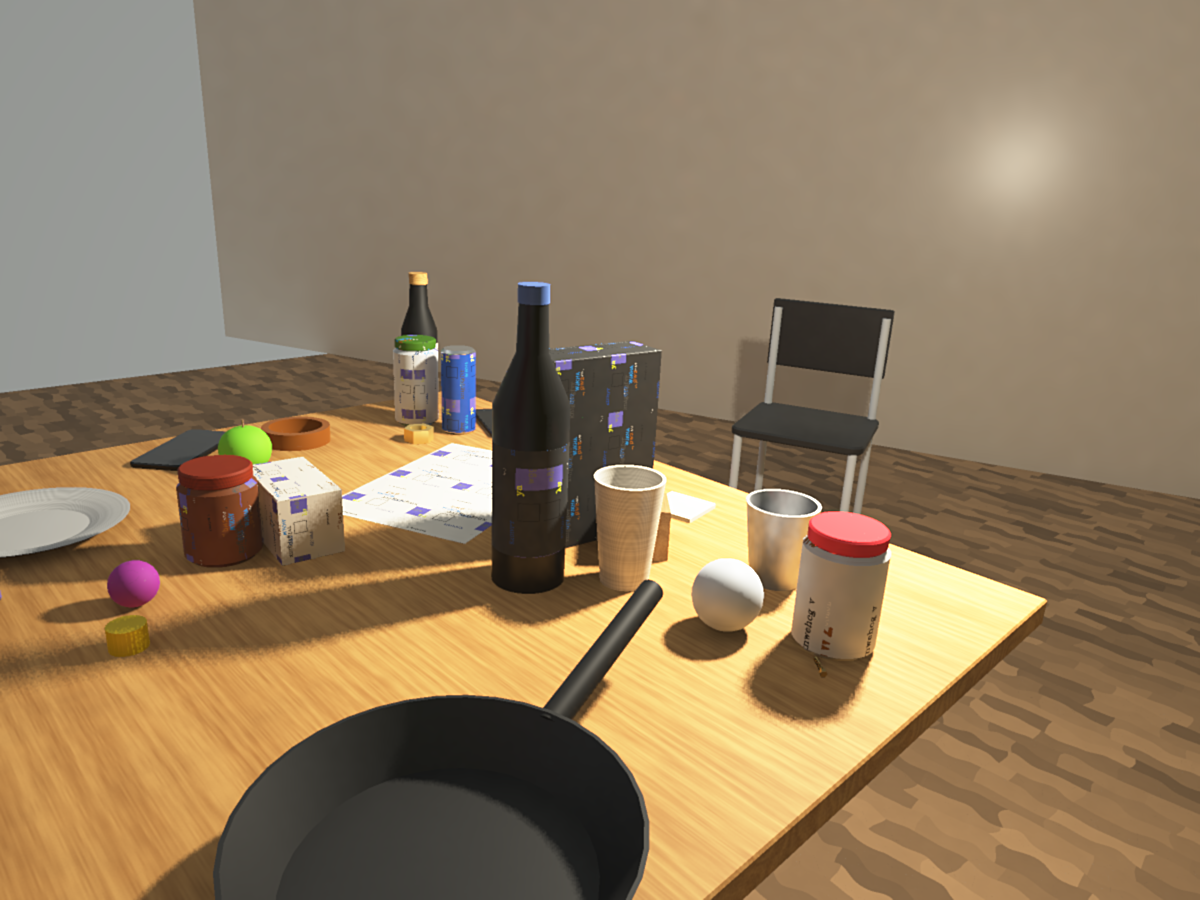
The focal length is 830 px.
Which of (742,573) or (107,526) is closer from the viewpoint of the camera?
(742,573)

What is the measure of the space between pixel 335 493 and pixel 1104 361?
151.17 inches

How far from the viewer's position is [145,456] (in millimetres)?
1133

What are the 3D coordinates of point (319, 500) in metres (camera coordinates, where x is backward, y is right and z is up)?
(-0.869, -0.292, -0.053)

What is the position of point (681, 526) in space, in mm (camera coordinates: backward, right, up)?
(-1010, 99, -93)

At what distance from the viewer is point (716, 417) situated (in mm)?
4600

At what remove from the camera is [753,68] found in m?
4.037

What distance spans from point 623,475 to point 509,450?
138 millimetres

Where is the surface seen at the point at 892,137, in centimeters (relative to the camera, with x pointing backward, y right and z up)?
(-385.6, 135.2, 144.5)

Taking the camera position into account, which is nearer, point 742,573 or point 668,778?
point 668,778

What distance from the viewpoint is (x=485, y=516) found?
39.81 inches

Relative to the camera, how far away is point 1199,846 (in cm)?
171.0

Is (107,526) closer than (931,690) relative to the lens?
No

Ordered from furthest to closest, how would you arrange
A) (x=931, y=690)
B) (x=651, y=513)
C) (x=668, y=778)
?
(x=651, y=513) > (x=931, y=690) > (x=668, y=778)

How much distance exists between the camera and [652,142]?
4.346 m

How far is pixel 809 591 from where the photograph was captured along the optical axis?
73.4 centimetres

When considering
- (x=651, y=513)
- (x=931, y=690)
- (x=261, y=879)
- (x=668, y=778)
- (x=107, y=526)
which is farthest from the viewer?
(x=107, y=526)

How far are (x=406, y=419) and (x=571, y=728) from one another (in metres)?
0.855

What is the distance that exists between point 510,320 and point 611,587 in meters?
4.290

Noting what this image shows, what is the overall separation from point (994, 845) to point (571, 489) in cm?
136.1

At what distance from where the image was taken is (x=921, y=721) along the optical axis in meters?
0.683

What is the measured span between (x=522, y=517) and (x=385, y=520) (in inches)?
10.03

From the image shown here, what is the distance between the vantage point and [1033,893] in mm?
1575
